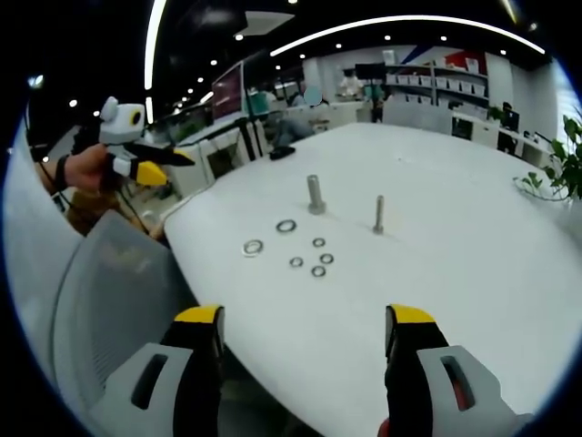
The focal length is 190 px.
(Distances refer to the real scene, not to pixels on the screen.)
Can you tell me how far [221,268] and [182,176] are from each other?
210.4 centimetres

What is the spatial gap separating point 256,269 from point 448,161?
61.3 centimetres

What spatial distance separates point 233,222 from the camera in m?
0.369

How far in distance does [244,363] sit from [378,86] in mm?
3965

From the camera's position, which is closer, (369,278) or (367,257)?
(369,278)

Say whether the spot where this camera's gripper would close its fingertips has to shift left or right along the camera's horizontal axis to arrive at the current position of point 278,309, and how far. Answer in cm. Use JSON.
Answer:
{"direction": "left", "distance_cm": 2.5}

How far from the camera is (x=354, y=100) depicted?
10.769 ft

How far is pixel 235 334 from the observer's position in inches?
7.14

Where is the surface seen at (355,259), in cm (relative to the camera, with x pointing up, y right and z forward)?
(-4.9, 7.5, 24.0)

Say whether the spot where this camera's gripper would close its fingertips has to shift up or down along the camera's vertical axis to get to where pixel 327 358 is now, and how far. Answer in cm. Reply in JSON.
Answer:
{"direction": "down", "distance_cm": 6.6}

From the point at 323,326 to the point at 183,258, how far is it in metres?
0.271

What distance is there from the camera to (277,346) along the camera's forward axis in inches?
6.51

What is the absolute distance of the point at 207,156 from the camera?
1972mm

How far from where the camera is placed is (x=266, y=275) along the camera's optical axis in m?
0.247

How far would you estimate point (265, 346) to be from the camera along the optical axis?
0.167m

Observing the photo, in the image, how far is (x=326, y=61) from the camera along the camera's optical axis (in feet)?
11.015

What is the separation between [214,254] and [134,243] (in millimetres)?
164

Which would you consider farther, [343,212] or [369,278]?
[343,212]

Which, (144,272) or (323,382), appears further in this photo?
(144,272)

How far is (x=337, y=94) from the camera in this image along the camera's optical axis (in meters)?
3.555

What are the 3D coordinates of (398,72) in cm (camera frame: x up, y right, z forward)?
(350.0, 237.0, 300.5)

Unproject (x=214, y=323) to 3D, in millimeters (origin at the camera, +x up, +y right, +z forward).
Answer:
(-51, -42, 82)

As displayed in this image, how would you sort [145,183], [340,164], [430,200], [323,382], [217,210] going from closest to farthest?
[323,382], [145,183], [430,200], [217,210], [340,164]

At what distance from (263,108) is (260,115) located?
103mm

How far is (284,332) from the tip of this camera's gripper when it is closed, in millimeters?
76

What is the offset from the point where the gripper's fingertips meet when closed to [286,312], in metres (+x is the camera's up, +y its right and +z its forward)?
(-0.038, -0.015, 0.072)

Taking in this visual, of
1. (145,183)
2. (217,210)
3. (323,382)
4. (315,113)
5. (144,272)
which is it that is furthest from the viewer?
(315,113)
